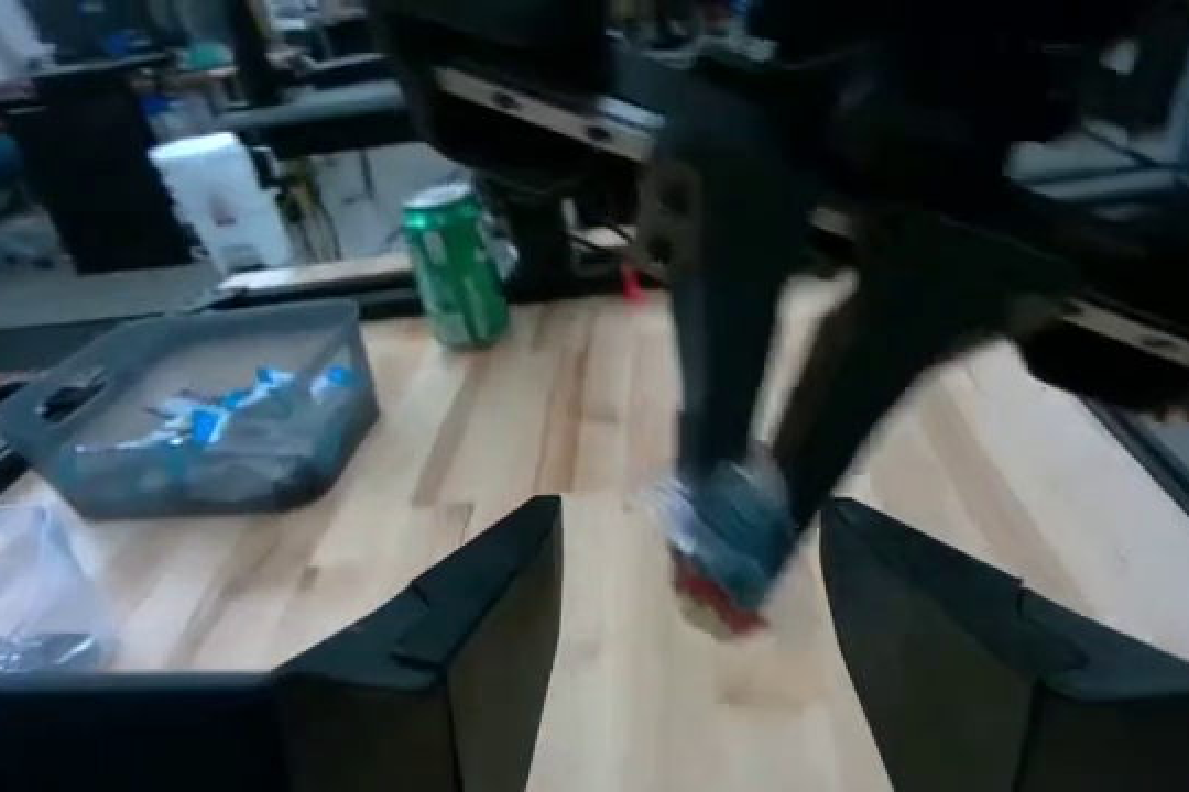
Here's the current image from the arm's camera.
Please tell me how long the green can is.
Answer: 4.9 in
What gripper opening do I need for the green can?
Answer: 2.4 in
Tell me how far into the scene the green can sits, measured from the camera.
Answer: 20.9 in
